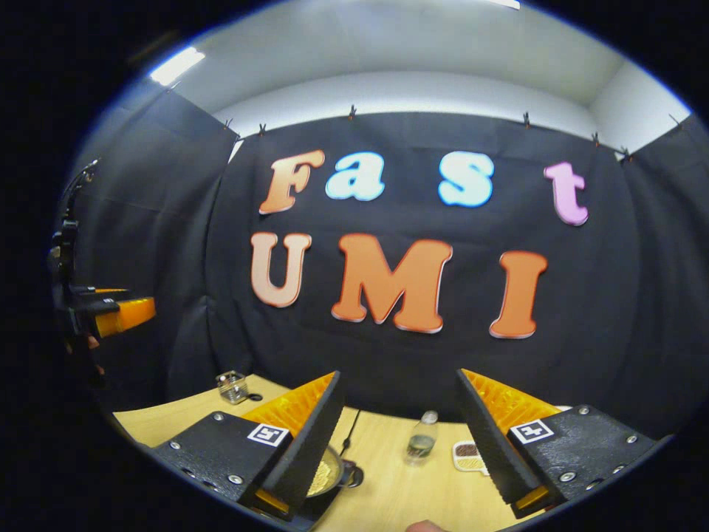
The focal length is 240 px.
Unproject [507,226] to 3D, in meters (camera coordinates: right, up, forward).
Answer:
(0.459, 0.143, 0.604)

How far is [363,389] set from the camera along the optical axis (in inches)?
29.96

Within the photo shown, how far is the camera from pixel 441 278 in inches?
26.36

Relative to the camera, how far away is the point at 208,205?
3.509ft

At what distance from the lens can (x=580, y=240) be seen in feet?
1.663

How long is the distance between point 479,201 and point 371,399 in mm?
867

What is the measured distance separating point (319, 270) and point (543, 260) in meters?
0.733

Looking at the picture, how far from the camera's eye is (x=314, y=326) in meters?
0.824

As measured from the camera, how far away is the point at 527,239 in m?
0.579

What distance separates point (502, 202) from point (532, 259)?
225 millimetres

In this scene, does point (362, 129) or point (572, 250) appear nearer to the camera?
point (572, 250)

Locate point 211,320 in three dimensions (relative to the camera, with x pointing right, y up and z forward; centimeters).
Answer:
(-75.6, -30.3, 104.1)

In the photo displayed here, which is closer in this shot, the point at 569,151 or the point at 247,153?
the point at 569,151

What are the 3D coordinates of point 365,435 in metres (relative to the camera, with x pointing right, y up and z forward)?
(0.005, -0.566, 0.533)

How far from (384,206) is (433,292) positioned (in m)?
0.342

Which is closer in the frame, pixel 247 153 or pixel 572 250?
pixel 572 250

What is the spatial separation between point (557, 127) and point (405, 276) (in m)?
1.011

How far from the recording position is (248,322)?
0.929m

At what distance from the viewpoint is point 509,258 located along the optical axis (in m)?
0.600

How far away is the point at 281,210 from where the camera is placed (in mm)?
852

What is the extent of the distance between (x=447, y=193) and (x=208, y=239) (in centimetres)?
111.9
